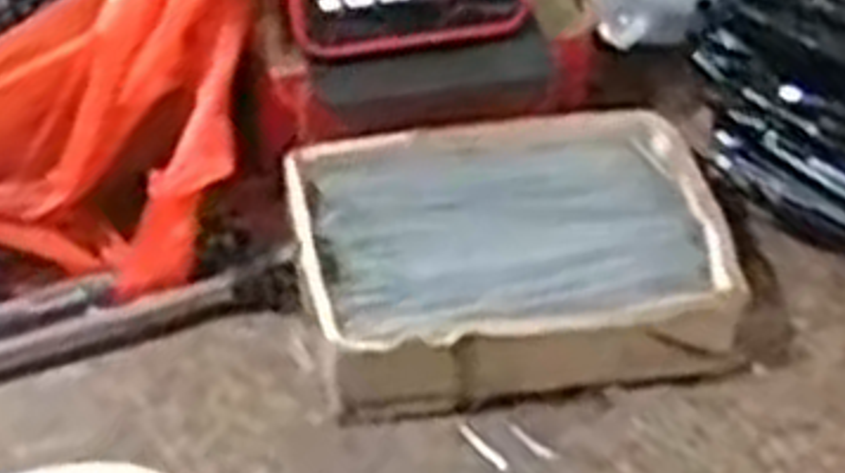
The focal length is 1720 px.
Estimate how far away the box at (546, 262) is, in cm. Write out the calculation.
Edge pixels: (300, 290), (729, 228)
Actual span ~ 13.8 cm
Apparent span = sqrt((729 - 300)**2 + (290 - 228)**2) = 433 px
Depth = focal length * actual span / apparent span = 1720 * 13.8 / 433 = 54.8 cm
